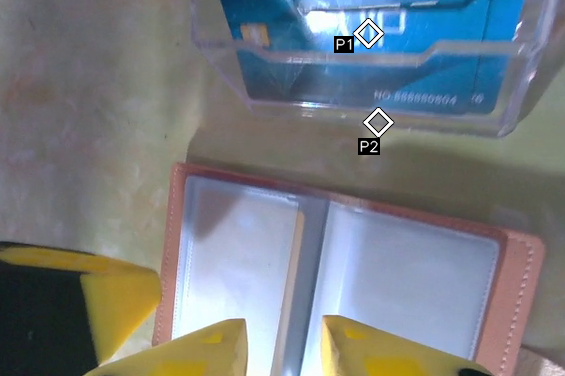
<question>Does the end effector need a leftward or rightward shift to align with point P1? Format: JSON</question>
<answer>{"answer": "right"}</answer>
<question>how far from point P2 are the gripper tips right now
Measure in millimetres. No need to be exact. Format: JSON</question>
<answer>{"answer_mm": 91}</answer>
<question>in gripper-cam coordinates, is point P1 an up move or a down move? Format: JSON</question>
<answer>{"answer": "up"}</answer>
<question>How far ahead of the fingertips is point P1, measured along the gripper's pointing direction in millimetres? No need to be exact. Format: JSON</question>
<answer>{"answer_mm": 57}</answer>
